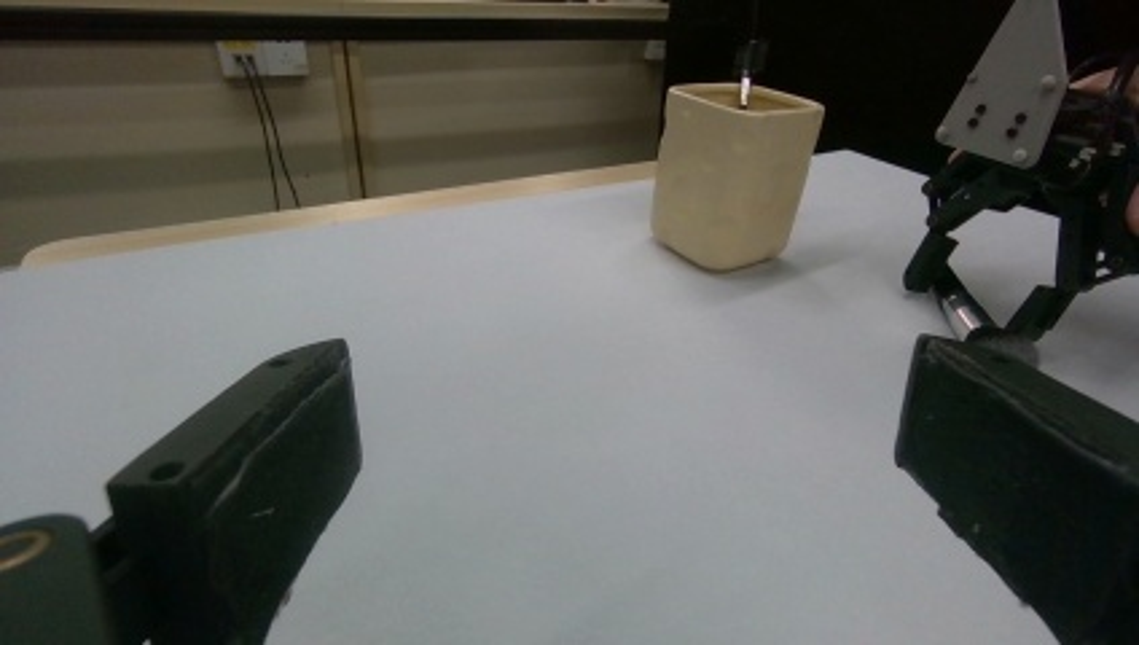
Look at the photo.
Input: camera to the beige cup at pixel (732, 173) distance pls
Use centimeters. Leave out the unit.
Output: 35.8
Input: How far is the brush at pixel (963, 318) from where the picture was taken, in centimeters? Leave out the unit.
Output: 34.4
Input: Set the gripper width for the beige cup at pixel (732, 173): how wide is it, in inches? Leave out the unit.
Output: 3.8
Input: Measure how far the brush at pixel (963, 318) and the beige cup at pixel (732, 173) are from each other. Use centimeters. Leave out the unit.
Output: 16.2
